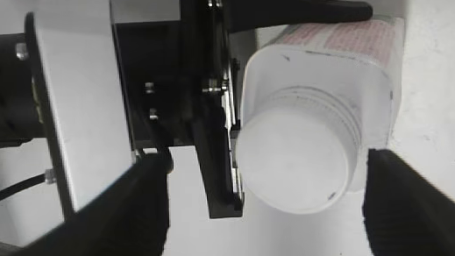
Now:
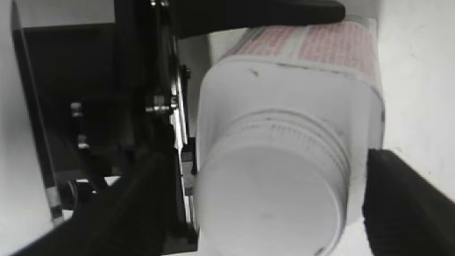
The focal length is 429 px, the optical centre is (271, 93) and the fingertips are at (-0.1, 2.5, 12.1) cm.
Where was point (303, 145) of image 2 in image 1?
[321, 112]
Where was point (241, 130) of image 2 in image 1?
[273, 99]
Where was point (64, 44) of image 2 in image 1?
[141, 35]
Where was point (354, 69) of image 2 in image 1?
[369, 56]
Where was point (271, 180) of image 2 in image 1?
[295, 137]
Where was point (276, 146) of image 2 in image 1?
[299, 112]
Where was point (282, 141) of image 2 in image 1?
[304, 108]
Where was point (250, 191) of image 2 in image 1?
[278, 145]
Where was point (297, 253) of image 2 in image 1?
[314, 197]
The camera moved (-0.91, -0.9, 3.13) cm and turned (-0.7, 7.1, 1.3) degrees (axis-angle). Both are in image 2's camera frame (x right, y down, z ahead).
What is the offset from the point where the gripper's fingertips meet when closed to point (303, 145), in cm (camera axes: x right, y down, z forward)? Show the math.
In image 1: (321, 112)
Lens distortion: small
Corrected for the turn = (321, 112) rotated by (0.7, -7.1, -1.3) degrees = (268, 106)
Shift in y = 106 − 145 = -39 px
Pixels from centre = 106 − 93 = 13 px
Depth = (focal length × move down − pixels from centre × move ahead) / shift = (429 × (-0.9) − 13 × 3.13) / (-39) = (-386.1 − 40.69) / (-39) = -426.79 / (-39) = 10.9 cm
Right of the camera = (x − centre x) × depth / focal length = (303 − 271) × 10.9 / 429 = 0.8 cm
Down from the camera = (y − centre y) × depth / focal length = (145 − 93) × 10.9 / 429 = 1.3 cm
Offset = (right, down, depth) − fingertips = (0.8, 1.3, 10.9) − (-0.1, 2.5, 12.1) = (0.9, -1.2, -1.2) cm
Between the fingers? maybe
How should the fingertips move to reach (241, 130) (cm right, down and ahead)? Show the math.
In image 1: (273, 99)
Lens distortion: small
Corrected for the turn = (273, 99) rotated by (0.7, -7.1, -1.3) degrees = (220, 94)
Shift in y = 94 − 130 = -36 px
Pixels from centre = 94 − 93 = 1 px
Depth = (focal length × move down − pixels from centre × move ahead) / shift = (429 × (-0.9) − 1 × 3.13) / (-36) = (-386.1 − 3.13) / (-36) = -389.23 / (-36) = 10.8 cm
Right of the camera = (x − centre x) × depth / focal length = (241 − 271) × 10.8 / 429 = -0.8 cm
Down from the camera = (y − centre y) × depth / focal length = (130 − 93) × 10.8 / 429 = 0.9 cm
Offset = (right, down, depth) − fingertips = (-0.8, 0.9, 10.8) − (-0.1, 2.5, 12.1) = (-0.7, -1.6, -1.3) cm
Between the fingers? no
